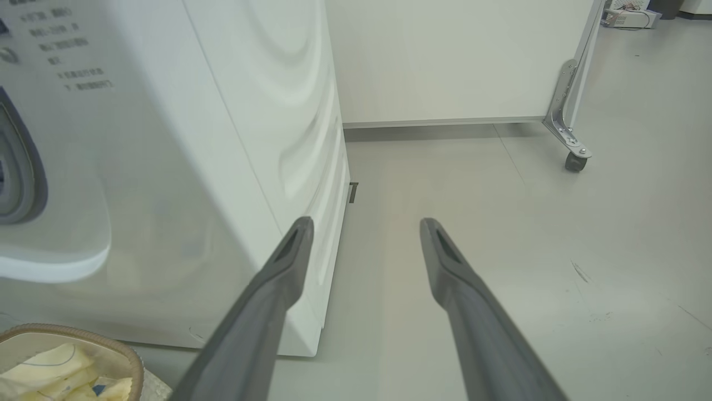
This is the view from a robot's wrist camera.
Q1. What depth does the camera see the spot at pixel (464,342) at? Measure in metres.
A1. 0.068 m

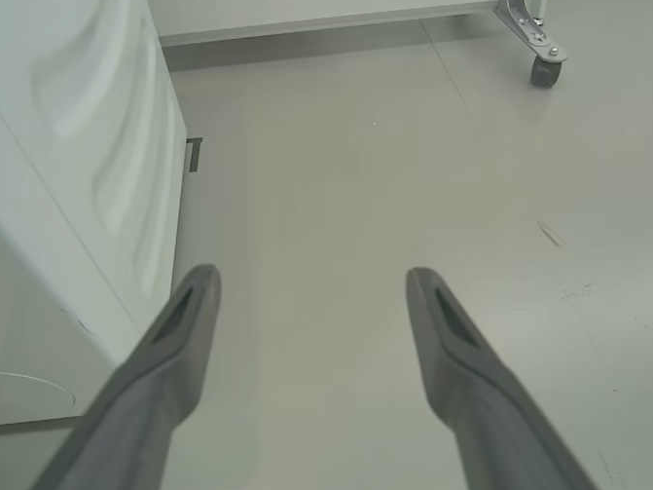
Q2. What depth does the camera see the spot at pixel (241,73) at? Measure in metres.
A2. 0.945 m

